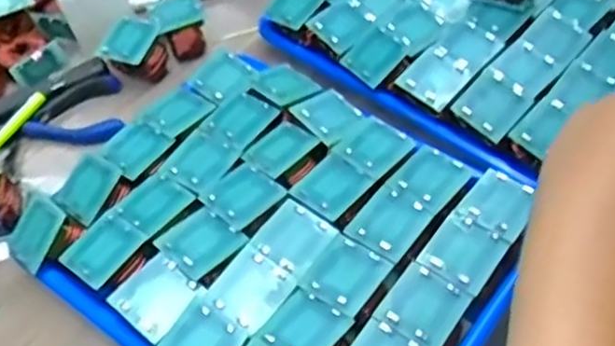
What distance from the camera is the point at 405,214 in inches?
17.45

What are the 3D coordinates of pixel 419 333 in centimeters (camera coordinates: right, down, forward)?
(6.7, 9.5, 38.6)

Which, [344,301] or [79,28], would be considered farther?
[79,28]

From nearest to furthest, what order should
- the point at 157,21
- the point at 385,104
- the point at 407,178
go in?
the point at 407,178 < the point at 385,104 < the point at 157,21

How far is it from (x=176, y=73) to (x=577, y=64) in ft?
1.235

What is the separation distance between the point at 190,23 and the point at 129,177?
183mm

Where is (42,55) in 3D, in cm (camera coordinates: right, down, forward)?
(-25.2, -11.3, 65.7)

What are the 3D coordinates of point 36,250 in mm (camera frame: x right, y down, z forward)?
(-187, 54, 477)

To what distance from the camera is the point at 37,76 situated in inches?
25.90

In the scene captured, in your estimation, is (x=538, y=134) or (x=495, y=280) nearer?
(x=495, y=280)

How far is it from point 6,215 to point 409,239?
318 millimetres

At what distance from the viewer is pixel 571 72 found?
1.588ft

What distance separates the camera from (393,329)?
1.287 feet

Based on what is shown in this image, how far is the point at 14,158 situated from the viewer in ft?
1.991

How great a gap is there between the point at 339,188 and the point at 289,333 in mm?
111

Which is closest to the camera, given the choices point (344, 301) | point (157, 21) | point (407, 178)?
point (344, 301)

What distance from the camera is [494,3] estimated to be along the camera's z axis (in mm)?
567

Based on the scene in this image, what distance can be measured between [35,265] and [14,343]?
0.194 ft

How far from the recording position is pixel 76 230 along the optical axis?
48.6 centimetres

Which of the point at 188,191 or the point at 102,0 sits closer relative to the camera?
the point at 188,191

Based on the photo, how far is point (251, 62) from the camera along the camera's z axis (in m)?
0.578

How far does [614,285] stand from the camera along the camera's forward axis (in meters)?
0.292

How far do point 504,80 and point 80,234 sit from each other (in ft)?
1.099
